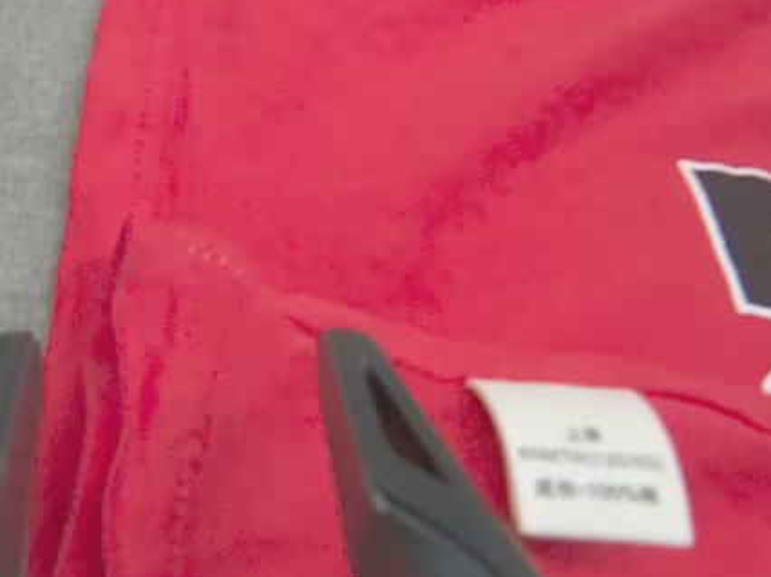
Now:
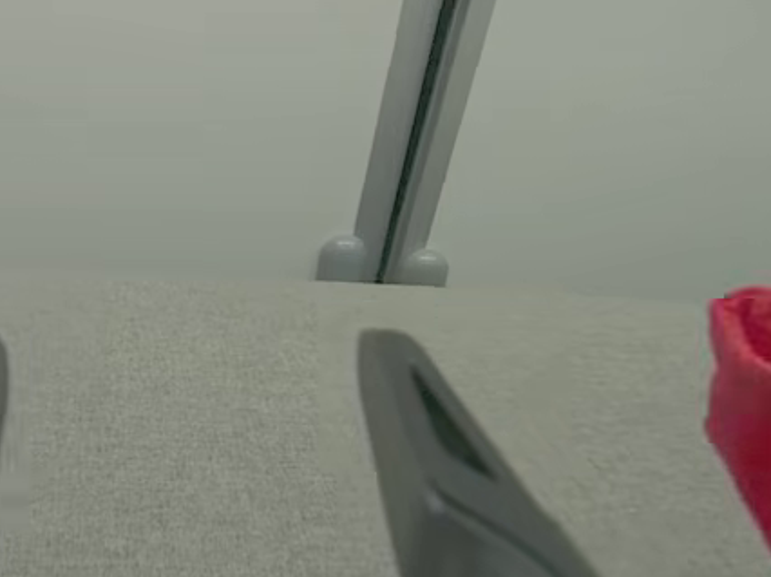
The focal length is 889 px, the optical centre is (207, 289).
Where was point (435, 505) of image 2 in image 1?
on the gripper
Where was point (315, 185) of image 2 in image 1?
out of view
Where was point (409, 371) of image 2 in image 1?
on the gripper
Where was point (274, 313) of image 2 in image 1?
out of view
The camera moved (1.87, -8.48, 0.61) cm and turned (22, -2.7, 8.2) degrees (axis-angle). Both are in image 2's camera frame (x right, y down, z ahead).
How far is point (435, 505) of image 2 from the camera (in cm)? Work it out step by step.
In image 1: it moves with the camera, so can't triangulate
Depth: about 7.9 cm
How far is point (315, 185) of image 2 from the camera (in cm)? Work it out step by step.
In image 1: out of view, so can't triangulate
Depth: about 73.8 cm
